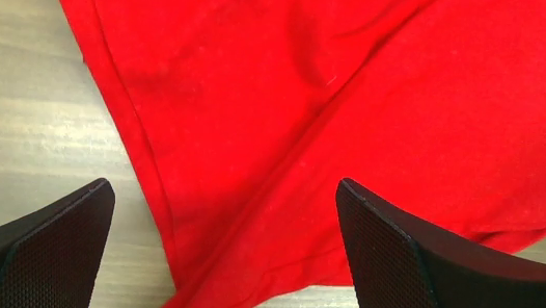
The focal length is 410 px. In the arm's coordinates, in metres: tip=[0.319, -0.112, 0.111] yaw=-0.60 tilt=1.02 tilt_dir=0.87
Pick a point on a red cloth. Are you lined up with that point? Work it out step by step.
Red cloth: at (291, 39)
Spot straight below the gripper: (203, 191)
Offset right in the image ≈ 0.055 m
Offset up in the image ≈ 0.096 m
Image right, in the arm's axes = (cos(yaw), sin(yaw)) = (cos(-0.60), sin(-0.60)) = (0.825, -0.565)
Image up, in the arm's axes = (-sin(yaw), cos(yaw)) = (0.565, 0.825)
Move = offset right × image right + offset up × image up = 0.055 × (0.825, -0.565) + 0.096 × (0.565, 0.825) = (0.100, 0.048) m
Goal = tip + move = (0.319, -0.112) + (0.100, 0.048) = (0.419, -0.064) m
Distance to move = √(0.100² + 0.048²) = 0.111 m
Lined up (within 0.02 m)? 0.111 ≥ 0.02, so no
